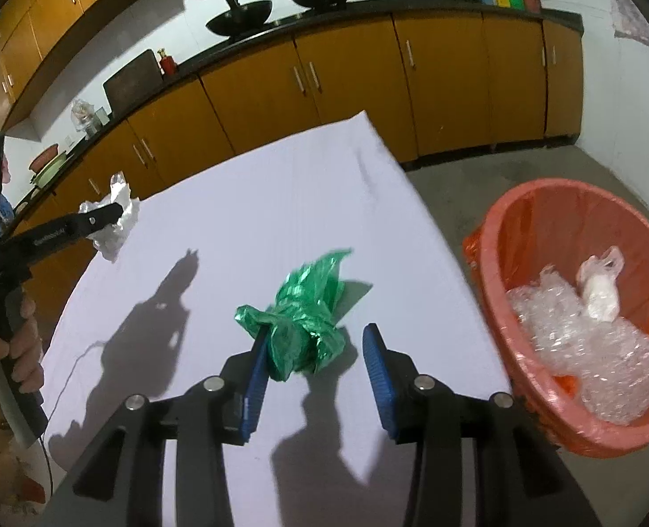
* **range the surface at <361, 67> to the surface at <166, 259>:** 95.4 centimetres
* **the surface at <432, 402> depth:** 6.7 centimetres
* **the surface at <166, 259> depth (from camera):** 30.5 centimetres
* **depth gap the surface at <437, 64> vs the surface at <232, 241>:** 50.8 centimetres
